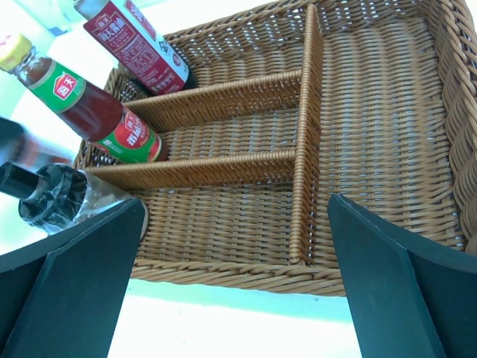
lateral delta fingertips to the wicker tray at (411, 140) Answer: Right: 5.8 inches
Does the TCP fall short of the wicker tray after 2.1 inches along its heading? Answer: Yes
